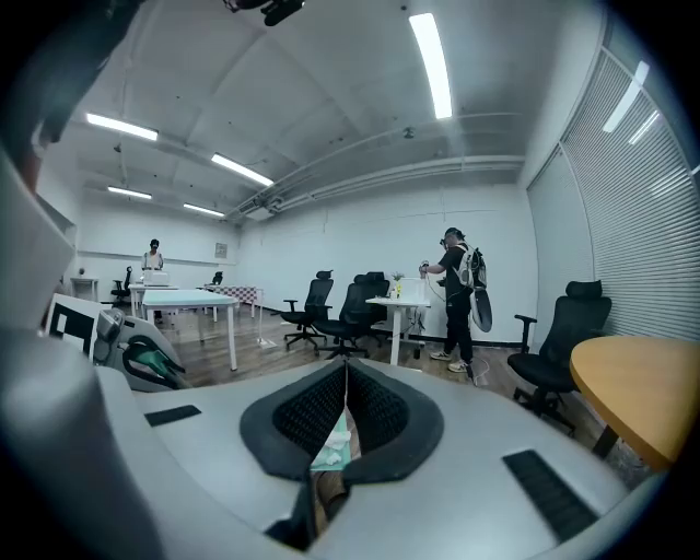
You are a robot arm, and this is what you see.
The spot at (371, 273) vs the spot at (236, 276), which is nearer the lens?
=> The spot at (371, 273)
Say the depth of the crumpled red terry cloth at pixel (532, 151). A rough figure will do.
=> Not in frame
